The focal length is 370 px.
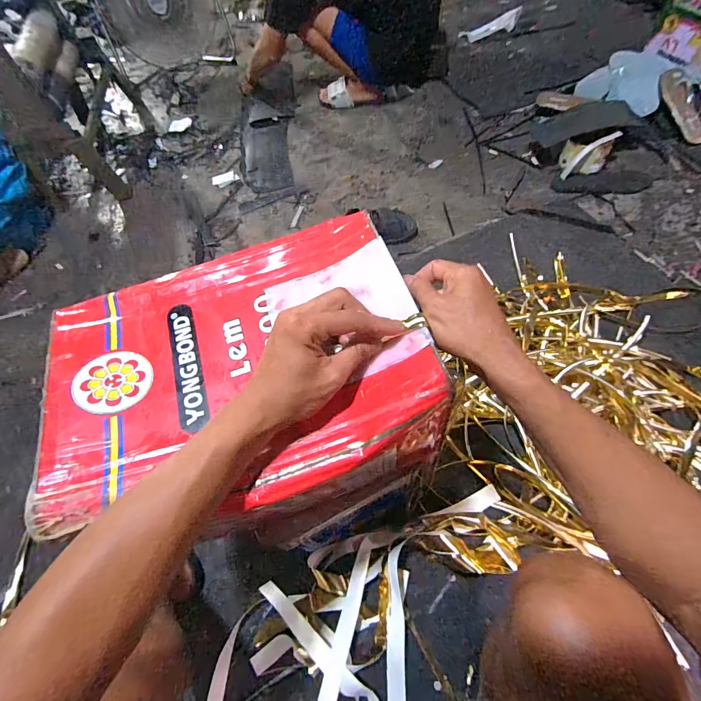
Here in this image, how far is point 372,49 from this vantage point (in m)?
1.337

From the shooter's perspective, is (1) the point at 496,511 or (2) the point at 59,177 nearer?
(1) the point at 496,511

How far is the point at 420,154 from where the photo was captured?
1200 millimetres

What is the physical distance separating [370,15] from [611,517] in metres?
1.641

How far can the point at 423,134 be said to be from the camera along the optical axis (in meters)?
1.232

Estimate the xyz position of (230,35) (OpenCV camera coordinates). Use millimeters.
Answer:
(-525, -1378, 1641)

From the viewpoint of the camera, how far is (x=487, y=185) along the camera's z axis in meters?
1.099

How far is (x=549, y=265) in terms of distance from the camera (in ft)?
2.934

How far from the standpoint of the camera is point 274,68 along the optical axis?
1.358 meters

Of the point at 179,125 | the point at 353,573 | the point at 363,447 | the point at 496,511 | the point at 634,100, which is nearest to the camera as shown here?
the point at 363,447

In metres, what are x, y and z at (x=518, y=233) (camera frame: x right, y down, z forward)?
(0.434, -0.303, 0.970)

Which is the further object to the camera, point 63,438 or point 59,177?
point 59,177

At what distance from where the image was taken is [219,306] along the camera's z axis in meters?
0.393

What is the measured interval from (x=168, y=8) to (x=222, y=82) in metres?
0.326

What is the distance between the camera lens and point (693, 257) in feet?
2.836

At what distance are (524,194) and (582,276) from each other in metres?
0.337

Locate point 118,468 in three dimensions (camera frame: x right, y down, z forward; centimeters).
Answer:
(-19.0, 9.7, 30.8)

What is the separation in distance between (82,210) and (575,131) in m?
1.532

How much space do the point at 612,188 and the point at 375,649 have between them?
1227 millimetres

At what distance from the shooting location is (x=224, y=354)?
1.211 ft

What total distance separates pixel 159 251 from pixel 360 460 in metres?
1.034

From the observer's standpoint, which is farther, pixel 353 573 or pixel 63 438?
pixel 353 573

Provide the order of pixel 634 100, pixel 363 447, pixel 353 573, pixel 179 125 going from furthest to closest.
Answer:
pixel 179 125 → pixel 634 100 → pixel 353 573 → pixel 363 447
